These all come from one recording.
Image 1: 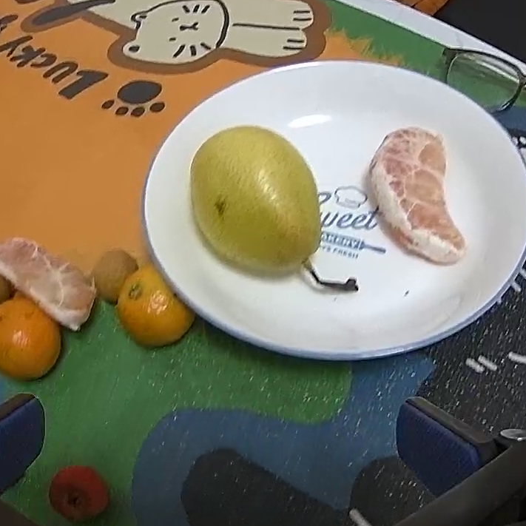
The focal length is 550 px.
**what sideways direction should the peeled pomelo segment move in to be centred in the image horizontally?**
left

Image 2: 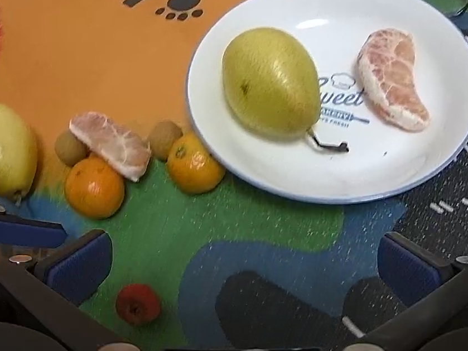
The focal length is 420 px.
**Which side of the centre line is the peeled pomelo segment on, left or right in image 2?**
right

